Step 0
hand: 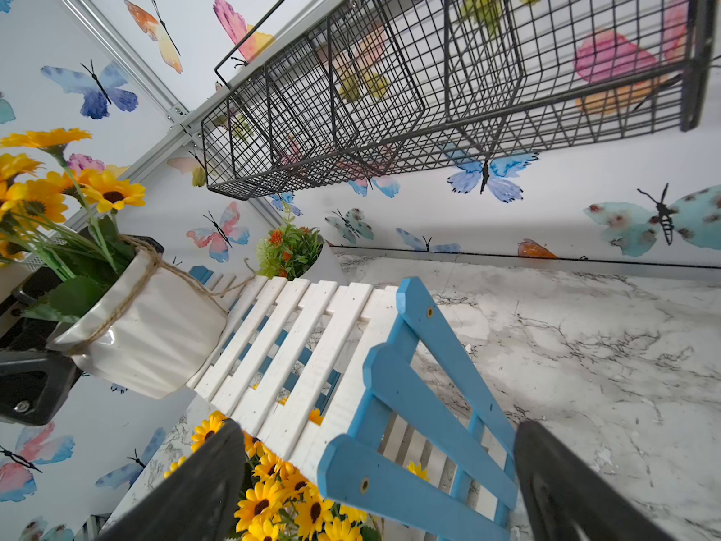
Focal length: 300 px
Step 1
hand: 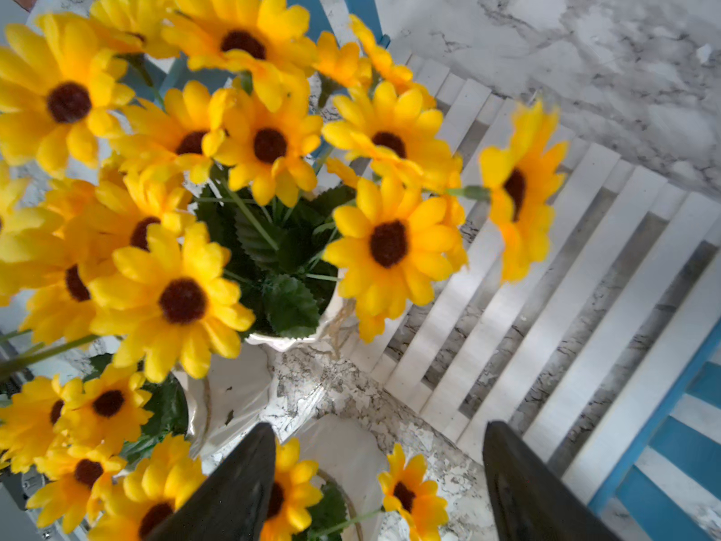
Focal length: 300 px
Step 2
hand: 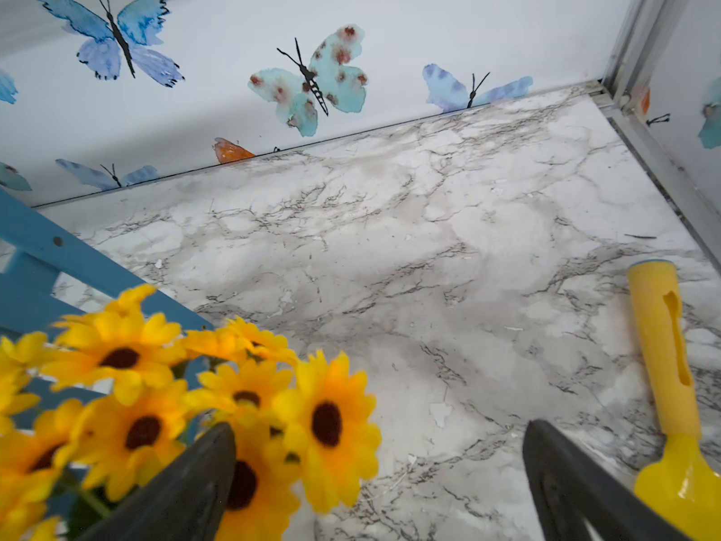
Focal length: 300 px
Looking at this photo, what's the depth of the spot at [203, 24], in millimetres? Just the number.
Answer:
332
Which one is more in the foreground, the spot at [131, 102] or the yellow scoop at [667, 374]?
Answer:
yellow scoop at [667, 374]
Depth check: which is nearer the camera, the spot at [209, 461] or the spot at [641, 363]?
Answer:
spot at [209, 461]
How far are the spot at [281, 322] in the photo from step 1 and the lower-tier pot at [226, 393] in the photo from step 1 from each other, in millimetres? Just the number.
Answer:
93
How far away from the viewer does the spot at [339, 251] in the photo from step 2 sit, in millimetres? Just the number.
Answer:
305
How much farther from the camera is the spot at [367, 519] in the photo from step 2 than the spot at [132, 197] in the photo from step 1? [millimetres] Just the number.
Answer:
99
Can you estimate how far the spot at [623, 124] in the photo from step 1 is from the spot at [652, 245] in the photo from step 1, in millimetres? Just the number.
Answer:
82
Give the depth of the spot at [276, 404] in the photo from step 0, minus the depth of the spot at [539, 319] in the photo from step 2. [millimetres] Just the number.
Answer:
-46
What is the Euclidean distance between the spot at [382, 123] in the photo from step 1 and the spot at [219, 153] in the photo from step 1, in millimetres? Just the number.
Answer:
49
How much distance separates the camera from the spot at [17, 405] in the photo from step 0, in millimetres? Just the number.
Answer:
199
